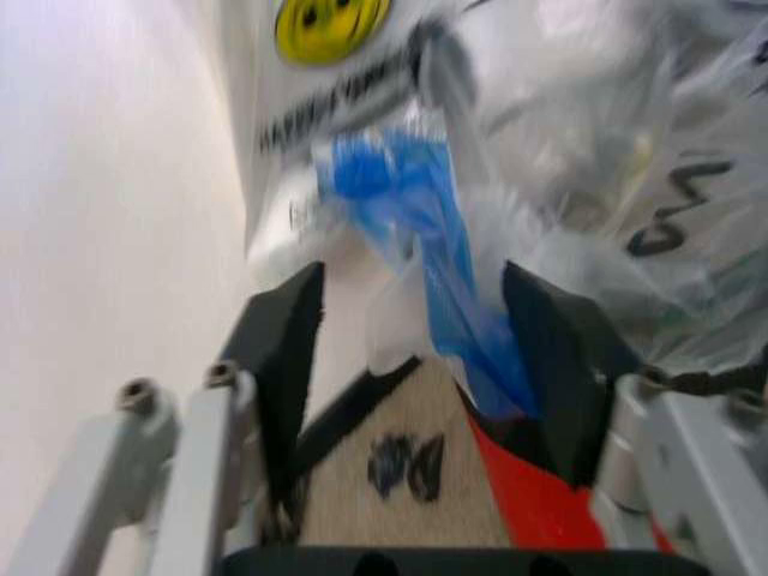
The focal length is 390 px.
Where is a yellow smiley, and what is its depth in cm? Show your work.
Location: (318, 30)
Opposite edges: (276, 32), (375, 32)
Span in the image = 375 - 276 = 99 px
Real span ~ 9.6 cm
Depth = focal length * real span / span in the image = 390 * 9.6 / 99 = 37.8 cm
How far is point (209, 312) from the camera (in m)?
0.411
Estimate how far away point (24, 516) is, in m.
0.370
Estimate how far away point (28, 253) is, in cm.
32.5
